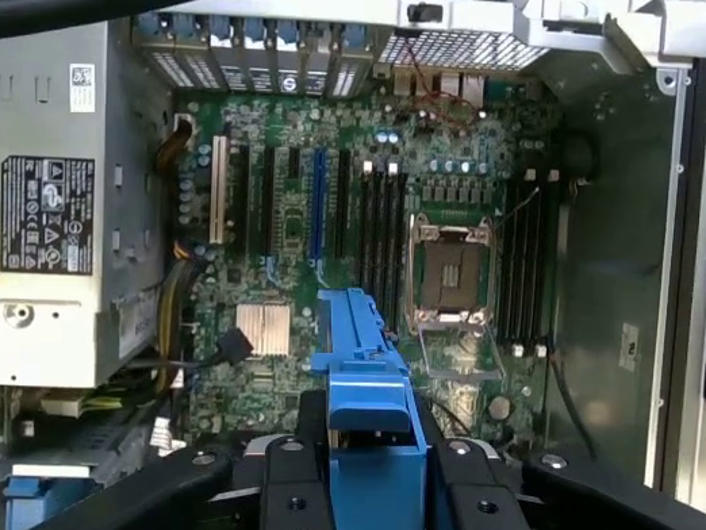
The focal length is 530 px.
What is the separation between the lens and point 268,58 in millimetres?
348

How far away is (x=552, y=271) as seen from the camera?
471 millimetres

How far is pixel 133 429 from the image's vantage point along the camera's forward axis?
1.219 feet

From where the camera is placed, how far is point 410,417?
11.7 cm

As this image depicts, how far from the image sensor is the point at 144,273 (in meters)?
0.369

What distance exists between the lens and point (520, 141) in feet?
1.521

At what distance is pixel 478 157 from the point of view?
0.460 metres

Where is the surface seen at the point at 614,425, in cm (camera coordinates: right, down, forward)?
(18.1, 11.1, 37.7)

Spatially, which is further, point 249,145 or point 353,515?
point 249,145

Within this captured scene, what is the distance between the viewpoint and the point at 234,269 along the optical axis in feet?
1.453

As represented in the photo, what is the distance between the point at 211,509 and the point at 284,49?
0.295 m

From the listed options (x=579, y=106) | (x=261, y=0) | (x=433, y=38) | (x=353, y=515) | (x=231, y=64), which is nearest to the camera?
(x=353, y=515)

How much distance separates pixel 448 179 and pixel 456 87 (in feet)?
0.247

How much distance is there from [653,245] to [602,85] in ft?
0.364

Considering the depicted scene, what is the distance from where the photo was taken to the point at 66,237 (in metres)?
0.285

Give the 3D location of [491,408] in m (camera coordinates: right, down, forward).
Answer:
(0.121, 0.126, 0.474)

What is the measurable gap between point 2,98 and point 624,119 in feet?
1.283

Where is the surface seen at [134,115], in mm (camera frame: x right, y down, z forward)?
(-141, -97, 335)

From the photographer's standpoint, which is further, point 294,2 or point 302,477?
point 294,2

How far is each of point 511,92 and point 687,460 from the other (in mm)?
386

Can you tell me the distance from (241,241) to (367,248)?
0.106 m

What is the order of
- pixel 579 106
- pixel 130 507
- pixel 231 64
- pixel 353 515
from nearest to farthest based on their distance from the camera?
pixel 130 507 < pixel 353 515 < pixel 231 64 < pixel 579 106
